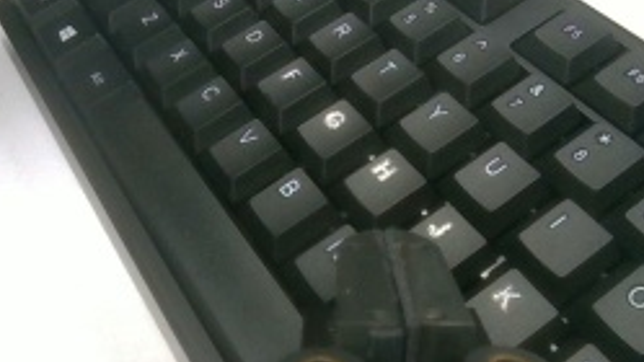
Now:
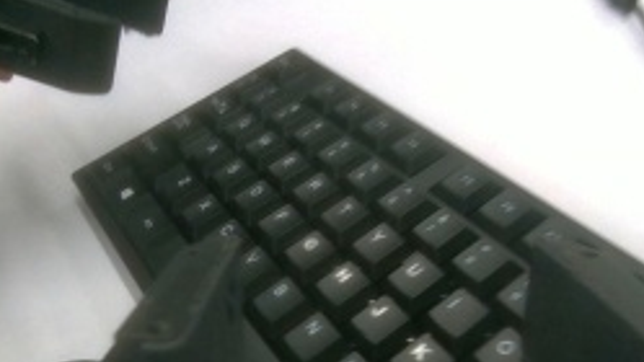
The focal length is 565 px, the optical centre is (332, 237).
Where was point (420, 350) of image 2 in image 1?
[504, 293]
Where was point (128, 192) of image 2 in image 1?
[69, 32]
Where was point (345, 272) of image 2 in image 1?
[387, 166]
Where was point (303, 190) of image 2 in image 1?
[324, 37]
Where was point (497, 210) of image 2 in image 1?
[622, 80]
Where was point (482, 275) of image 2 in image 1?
[599, 180]
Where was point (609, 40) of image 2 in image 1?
out of view
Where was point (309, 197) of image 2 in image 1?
[332, 49]
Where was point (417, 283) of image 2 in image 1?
[499, 187]
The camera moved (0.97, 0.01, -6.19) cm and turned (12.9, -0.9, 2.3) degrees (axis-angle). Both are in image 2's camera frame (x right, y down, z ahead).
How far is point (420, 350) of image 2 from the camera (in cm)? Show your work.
In image 1: (504, 293)
Lens distortion: small
Without the rotation = (504, 293) rotated by (-12.9, 0.9, -2.3) degrees = (527, 420)
Shift in x = 527 − 420 = 107 px
Pixels from centre = 527 − 332 = 195 px
Depth = (focal length × move right − pixels from centre × move ahead) ÷ shift = (565 × 0.97 − 195 × (-6.19)) ÷ 107 = (548.05 − (-1207.05)) ÷ 107 = 1755.1 ÷ 107 = 16.4 cm
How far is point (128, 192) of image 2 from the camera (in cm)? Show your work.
In image 1: (69, 32)
Lens distortion: small
Without the rotation = (69, 32) rotated by (-12.9, 0.9, -2.3) degrees = (88, 178)
Shift in x = 88 − 128 = -40 px
Pixels from centre = 88 − 332 = -244 px
Depth = (focal length × move right − pixels from centre × move ahead) ÷ shift = (565 × 0.97 − (-244) × (-6.19)) ÷ (-40) = (548.05 − 1510.36) ÷ (-40) = -962.31 ÷ (-40) = 24.1 cm
